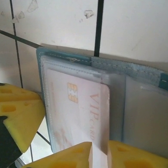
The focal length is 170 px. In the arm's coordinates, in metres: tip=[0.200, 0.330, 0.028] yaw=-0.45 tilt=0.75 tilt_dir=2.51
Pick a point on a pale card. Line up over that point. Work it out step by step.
Pale card: at (83, 111)
Going straight down, the gripper lands at: (107, 144)
Gap right in the picture: about -0.017 m
Gap up in the picture: about 0.015 m
Picture right, in the arm's axes = (cos(yaw), sin(yaw)) = (cos(-0.45), sin(-0.45)) = (0.900, -0.435)
Picture up, in the arm's axes = (-sin(yaw), cos(yaw)) = (0.435, 0.900)
Move = gap right * picture right + gap up * picture up = -0.017 * (0.900, -0.435) + 0.015 * (0.435, 0.900) = (-0.009, 0.021) m
Target = tip + move = (0.200, 0.330) + (-0.009, 0.021) = (0.191, 0.351) m
Length of the move = sqrt((-0.009)^2 + 0.021^2) = 0.023 m
Lined up already (within 0.02 m)? 0.023 >= 0.02, so no
